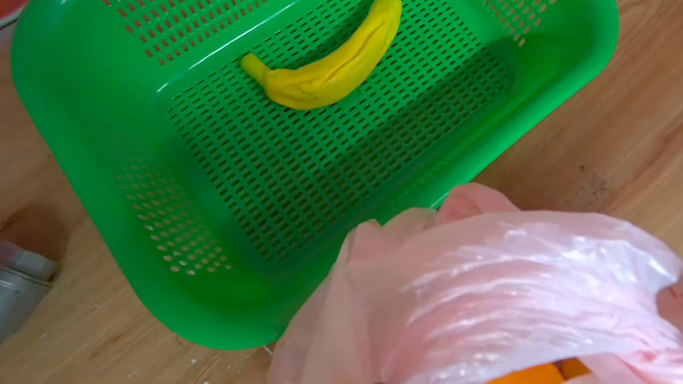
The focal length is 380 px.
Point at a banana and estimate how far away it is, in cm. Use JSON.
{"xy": [322, 82], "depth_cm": 31.2}
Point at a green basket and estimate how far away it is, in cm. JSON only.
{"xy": [225, 188], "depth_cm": 31.8}
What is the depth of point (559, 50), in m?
0.309
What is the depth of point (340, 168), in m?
0.330
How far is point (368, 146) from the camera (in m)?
0.337
